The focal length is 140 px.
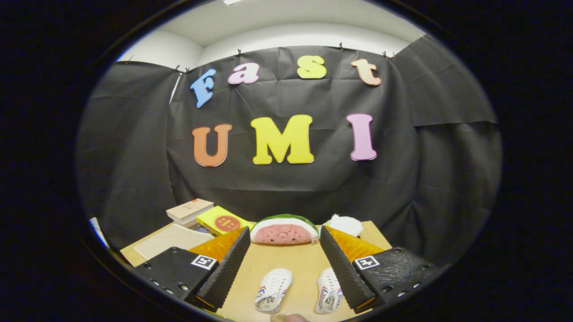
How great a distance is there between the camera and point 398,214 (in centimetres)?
75.1

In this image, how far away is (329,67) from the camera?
75.8cm

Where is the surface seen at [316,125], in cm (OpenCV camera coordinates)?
(15.0, -25.3, 80.0)

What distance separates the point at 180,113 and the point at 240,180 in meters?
0.870

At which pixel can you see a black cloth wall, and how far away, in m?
(291,188), 0.822 m

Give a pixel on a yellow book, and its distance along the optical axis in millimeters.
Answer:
(221, 221), 581 millimeters

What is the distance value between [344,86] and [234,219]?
1097mm

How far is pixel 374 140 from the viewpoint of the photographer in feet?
2.493

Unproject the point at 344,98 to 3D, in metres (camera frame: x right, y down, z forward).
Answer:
(0.336, -0.469, 0.769)

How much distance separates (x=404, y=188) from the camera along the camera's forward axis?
29.01 inches

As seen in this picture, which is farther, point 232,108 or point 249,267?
point 232,108

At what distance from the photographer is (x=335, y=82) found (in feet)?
2.519

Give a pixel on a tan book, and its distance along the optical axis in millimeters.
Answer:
(190, 210), 588 millimeters

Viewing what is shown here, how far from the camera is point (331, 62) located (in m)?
0.751

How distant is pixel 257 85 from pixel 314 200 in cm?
92.8

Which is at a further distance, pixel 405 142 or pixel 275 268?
pixel 405 142

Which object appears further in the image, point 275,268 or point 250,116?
point 250,116

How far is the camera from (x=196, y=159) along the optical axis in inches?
35.20

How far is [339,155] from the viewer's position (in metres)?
0.785

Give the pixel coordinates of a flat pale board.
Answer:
(168, 241)

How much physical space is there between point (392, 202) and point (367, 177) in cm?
30.8

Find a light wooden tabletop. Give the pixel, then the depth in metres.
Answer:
(286,263), 0.395 metres
